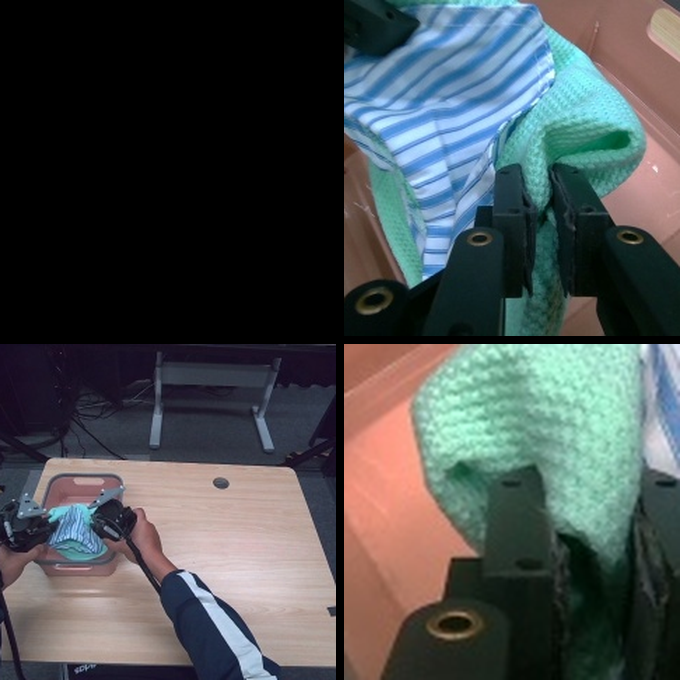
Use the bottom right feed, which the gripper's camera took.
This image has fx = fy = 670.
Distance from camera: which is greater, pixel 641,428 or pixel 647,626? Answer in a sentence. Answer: The more distant is pixel 641,428.
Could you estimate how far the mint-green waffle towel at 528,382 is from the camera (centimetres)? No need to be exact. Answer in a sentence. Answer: The mint-green waffle towel at 528,382 sits about 10 cm away.
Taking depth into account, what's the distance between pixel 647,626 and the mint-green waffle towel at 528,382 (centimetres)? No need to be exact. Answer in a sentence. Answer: That's roughly 4 cm.
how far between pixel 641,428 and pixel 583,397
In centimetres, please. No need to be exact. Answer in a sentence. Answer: My estimate is 2 cm.
